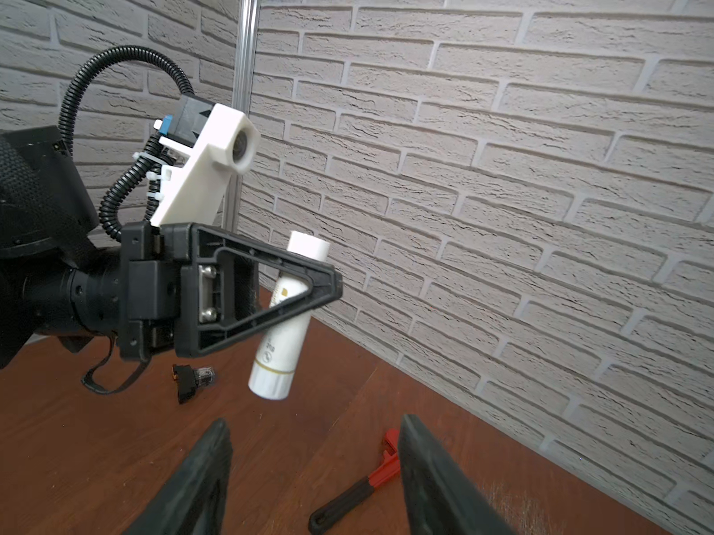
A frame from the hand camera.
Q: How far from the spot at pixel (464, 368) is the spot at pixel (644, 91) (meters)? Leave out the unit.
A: 0.527
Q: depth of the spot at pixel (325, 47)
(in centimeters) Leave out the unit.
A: 66.9
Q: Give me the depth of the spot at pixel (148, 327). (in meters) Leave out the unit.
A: 0.136
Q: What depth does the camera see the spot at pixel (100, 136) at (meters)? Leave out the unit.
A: 0.522
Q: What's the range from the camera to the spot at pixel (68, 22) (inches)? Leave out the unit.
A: 16.7
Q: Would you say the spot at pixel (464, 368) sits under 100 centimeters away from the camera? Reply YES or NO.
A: YES
